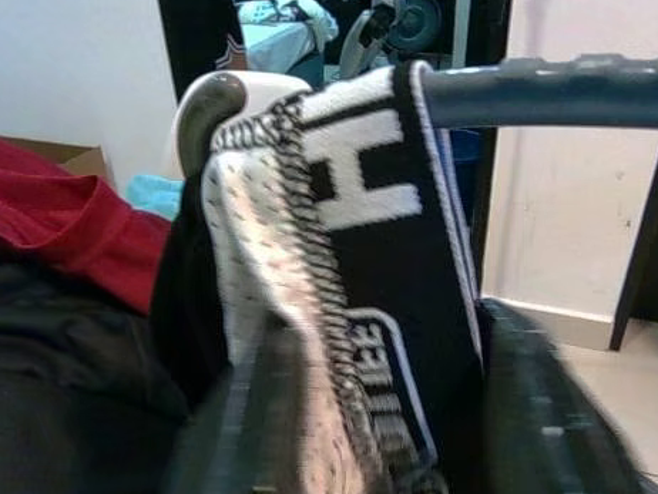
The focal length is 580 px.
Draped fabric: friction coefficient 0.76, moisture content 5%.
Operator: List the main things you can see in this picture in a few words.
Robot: Black-and-white lettered fabric, grey bar, red cloth, dark cloth, light blue cloth, cardboard box, pale wall
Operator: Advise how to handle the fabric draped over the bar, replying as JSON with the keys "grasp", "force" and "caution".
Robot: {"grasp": "pinch a fold of the hanging part between the jaws", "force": "gentle but firm", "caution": "lift it clear of the bar before pulling away so it doesn't snag"}
Operator: What's the spatial distance between pixel (296, 409) and the point at (368, 315)? A rough figure will do.
Robot: Around 2 centimetres, point to point.
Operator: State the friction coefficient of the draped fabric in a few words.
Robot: 0.76
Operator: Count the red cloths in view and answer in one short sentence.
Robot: There is one red cloth in view.
Operator: What's the range from the camera to the point at (368, 315)? A rough figure will do.
Robot: About 10 centimetres from the camera.
Operator: How far is pixel (452, 262) from me, looking through this camera? A rough figure will do.
Robot: Its depth is about 9 centimetres.
